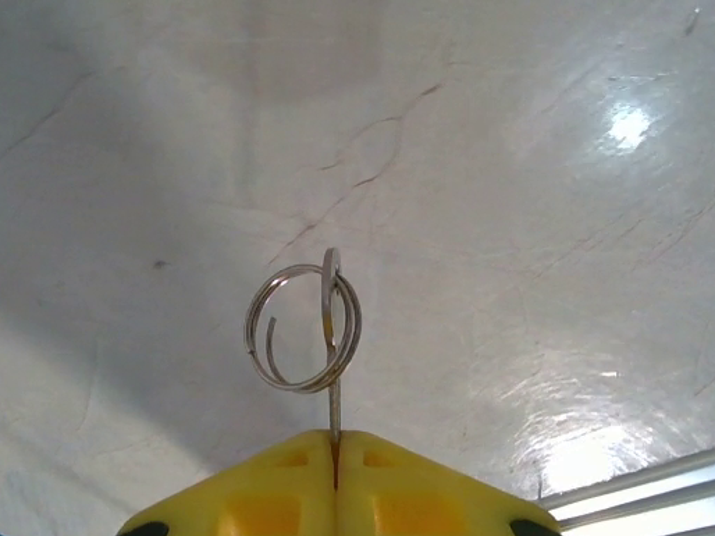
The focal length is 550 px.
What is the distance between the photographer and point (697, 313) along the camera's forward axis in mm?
147

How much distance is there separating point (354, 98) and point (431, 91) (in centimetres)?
1.7

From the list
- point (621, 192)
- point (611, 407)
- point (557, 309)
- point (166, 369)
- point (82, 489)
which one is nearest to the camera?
point (621, 192)

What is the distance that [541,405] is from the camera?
0.185 m

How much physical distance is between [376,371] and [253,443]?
3.29 inches

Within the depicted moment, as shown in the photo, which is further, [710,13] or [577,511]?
[577,511]

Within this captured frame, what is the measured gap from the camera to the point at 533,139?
0.397 ft

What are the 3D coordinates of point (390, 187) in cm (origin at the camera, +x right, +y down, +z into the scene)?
(0.8, -2.0, 13.6)

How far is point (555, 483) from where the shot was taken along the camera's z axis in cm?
21.7

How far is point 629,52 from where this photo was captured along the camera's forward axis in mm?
105

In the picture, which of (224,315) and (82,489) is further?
(82,489)

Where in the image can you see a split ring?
[258,332]

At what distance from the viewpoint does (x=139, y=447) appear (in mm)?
262

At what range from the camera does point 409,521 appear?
7.3cm

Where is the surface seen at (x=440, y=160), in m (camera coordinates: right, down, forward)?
(0.019, -0.025, 0.128)

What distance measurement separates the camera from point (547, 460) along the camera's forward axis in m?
0.207

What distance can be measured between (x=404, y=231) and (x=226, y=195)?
49 mm

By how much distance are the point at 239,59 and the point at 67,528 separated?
380mm
